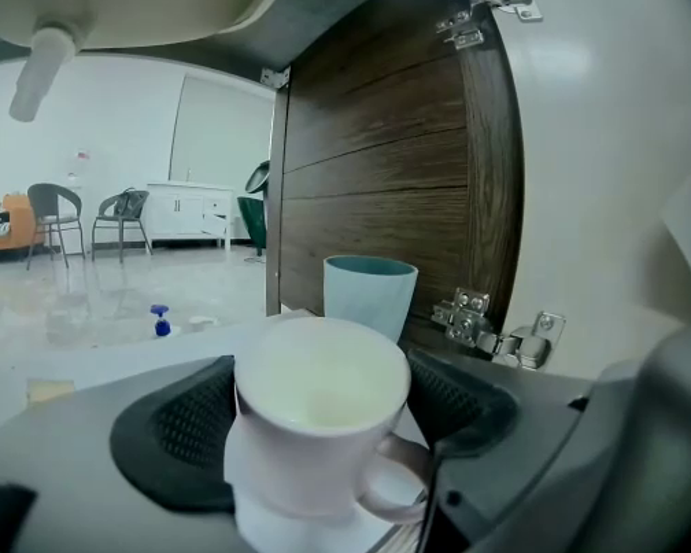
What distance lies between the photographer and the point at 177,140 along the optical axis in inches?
73.57

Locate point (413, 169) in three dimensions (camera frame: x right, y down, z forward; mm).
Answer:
(75, -113, 203)

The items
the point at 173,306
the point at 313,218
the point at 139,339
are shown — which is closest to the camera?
the point at 313,218

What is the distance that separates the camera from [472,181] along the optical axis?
16.4cm

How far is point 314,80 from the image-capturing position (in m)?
0.28

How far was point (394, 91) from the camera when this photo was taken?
0.19m

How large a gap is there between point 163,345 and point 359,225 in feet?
1.00

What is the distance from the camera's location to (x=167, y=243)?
6.642 ft

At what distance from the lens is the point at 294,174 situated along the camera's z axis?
0.36 m

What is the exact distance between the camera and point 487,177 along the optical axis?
6.05 inches

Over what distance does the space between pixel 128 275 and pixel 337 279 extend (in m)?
1.65

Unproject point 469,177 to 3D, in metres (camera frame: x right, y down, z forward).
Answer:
(0.115, -0.087, 0.165)

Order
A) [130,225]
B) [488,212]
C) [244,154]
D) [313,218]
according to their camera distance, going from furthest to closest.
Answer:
[244,154], [130,225], [313,218], [488,212]

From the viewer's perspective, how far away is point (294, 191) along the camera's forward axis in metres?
0.37

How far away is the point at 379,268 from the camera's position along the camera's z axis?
22.4 centimetres

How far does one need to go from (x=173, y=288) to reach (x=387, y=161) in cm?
121.3

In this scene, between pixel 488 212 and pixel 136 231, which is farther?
pixel 136 231

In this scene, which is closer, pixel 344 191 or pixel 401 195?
pixel 401 195

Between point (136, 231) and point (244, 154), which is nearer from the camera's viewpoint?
point (136, 231)

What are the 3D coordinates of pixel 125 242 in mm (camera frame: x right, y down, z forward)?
(-2676, -363, 1689)

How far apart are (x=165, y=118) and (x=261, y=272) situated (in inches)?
102.01

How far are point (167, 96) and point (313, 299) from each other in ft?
11.22

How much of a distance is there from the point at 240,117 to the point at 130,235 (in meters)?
2.37
